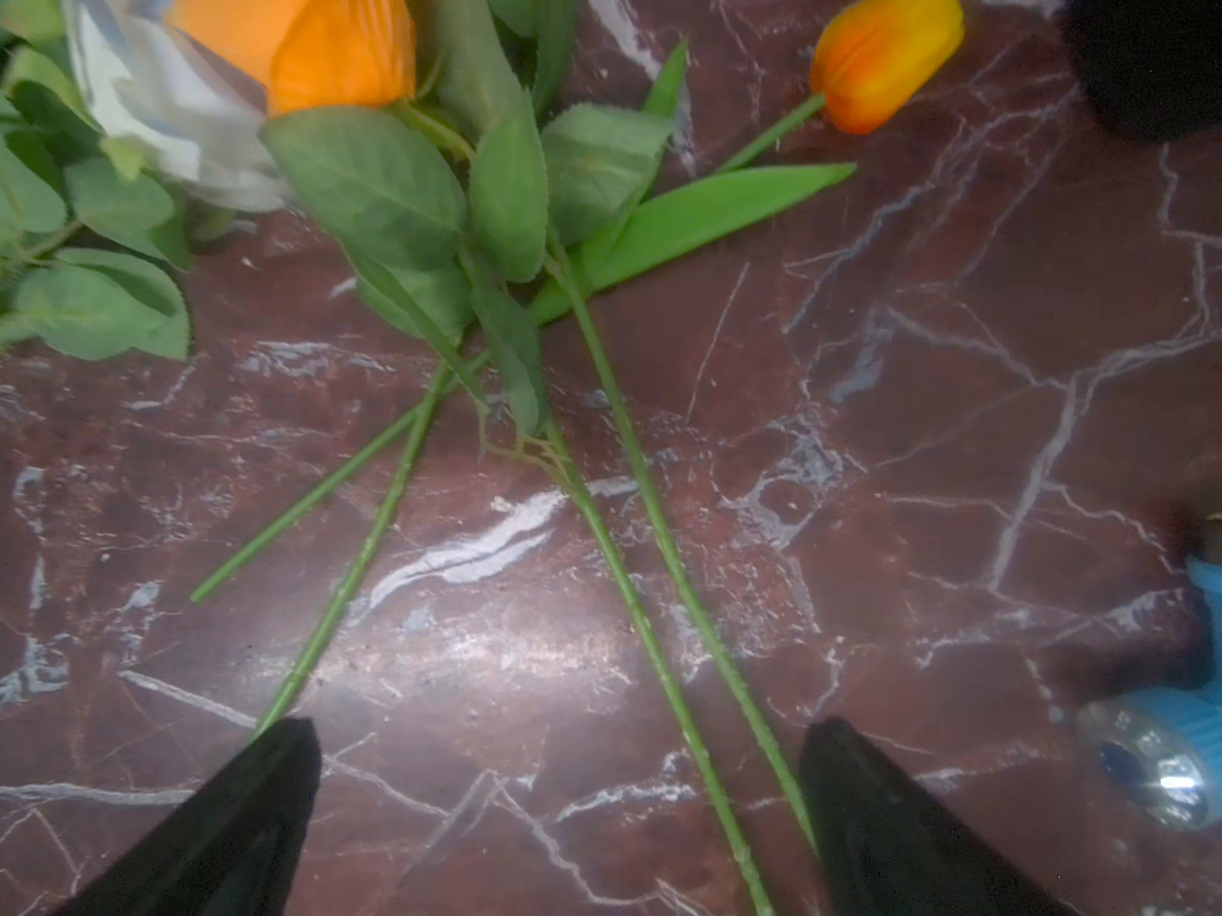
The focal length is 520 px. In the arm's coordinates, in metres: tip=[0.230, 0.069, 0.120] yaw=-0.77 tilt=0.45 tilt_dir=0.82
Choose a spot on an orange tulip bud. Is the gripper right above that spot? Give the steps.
Orange tulip bud: at (888, 41)
Where the gripper would land: (561, 577)
Offset right in the picture ≈ 0.105 m
Offset up in the picture ≈ 0.173 m
Picture right, in the arm's axes = (cos(yaw), sin(yaw)) = (cos(-0.77), sin(-0.77)) = (0.718, -0.696)
Picture up, in the arm's axes = (-sin(yaw), cos(yaw)) = (0.696, 0.718)
Move = offset right × picture right + offset up × picture up = 0.105 × (0.718, -0.696) + 0.173 × (0.696, 0.718) = (0.196, 0.051) m
New position = tip + move = (0.230, 0.069) + (0.196, 0.051) = (0.426, 0.120) m
Length of the move = √(0.196² + 0.051²) = 0.203 m
Lined up (within 0.02 m)? 0.203 ≥ 0.02, so no
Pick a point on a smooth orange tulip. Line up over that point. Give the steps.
Smooth orange tulip: at (346, 54)
Where the gripper would land: (561, 577)
Offset right in the picture ≈ -0.061 m
Offset up in the picture ≈ 0.152 m
Picture right, in the arm's axes = (cos(yaw), sin(yaw)) = (cos(-0.77), sin(-0.77)) = (0.718, -0.696)
Picture up, in the arm's axes = (-sin(yaw), cos(yaw)) = (0.696, 0.718)
Move = offset right × picture right + offset up × picture up = -0.061 × (0.718, -0.696) + 0.152 × (0.696, 0.718) = (0.062, 0.152) m
New position = tip + move = (0.230, 0.069) + (0.062, 0.152) = (0.292, 0.221) m
Length of the move = √(0.062² + 0.152²) = 0.164 m
Lined up already (within 0.02 m)? 0.164 ≥ 0.02, so no
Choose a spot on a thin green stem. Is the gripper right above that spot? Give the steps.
Thin green stem: at (350, 581)
Where the gripper would land: (561, 577)
Offset right in the picture ≈ -0.085 m
Offset up in the picture ≈ -0.002 m
Picture right, in the arm's axes = (cos(yaw), sin(yaw)) = (cos(-0.77), sin(-0.77)) = (0.718, -0.696)
Picture up, in the arm's axes = (-sin(yaw), cos(yaw)) = (0.696, 0.718)
Move = offset right × picture right + offset up × picture up = -0.085 × (0.718, -0.696) + (-0.002) × (0.696, 0.718) = (-0.062, 0.058) m
New position = tip + move = (0.230, 0.069) + (-0.062, 0.058) = (0.168, 0.127) m
Length of the move = √((-0.062)² + 0.058²) = 0.085 m
Lined up (within 0.02 m)? 0.085 ≥ 0.02, so no
